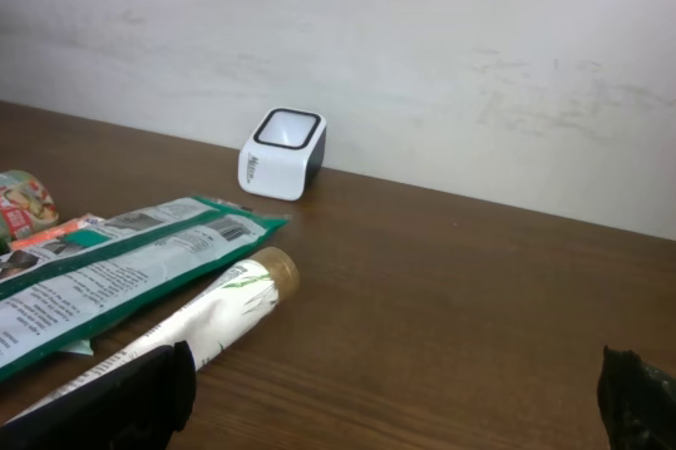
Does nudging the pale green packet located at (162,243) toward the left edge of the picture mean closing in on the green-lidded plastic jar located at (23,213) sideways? yes
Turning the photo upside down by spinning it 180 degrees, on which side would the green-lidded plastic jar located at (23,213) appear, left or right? right
